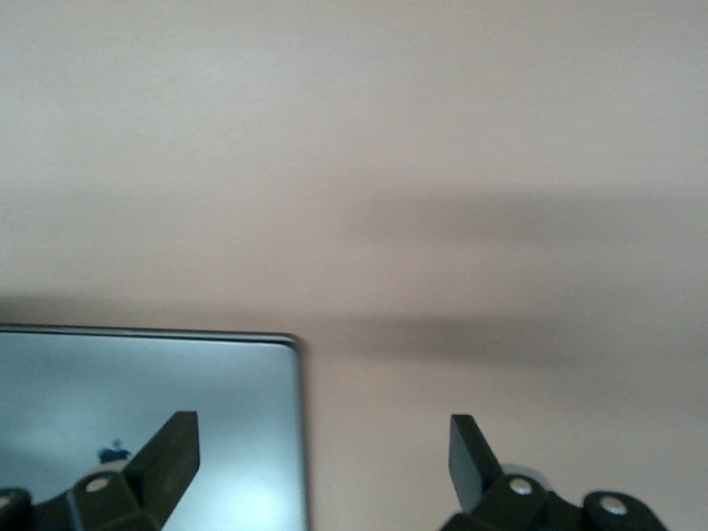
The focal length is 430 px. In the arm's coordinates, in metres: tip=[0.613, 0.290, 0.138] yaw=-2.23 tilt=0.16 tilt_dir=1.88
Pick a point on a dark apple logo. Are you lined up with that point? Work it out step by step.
Dark apple logo: at (115, 454)
Going straight down, the gripper lands at: (357, 303)
Offset right in the image ≈ -0.195 m
Offset up in the image ≈ -0.130 m
Image right, in the arm's axes = (cos(yaw), sin(yaw)) = (cos(-2.23), sin(-2.23)) = (-0.612, -0.790)
Image up, in the arm's axes = (-sin(yaw), cos(yaw)) = (0.790, -0.612)
Move = offset right × image right + offset up × image up = -0.195 × (-0.612, -0.790) + (-0.130) × (0.790, -0.612) = (0.017, 0.234) m
Goal = tip + move = (0.613, 0.290) + (0.017, 0.234) = (0.630, 0.524) m
Length of the move = √(0.017² + 0.234²) = 0.235 m
Lined up (within 0.02 m)? 0.235 ≥ 0.02, so no
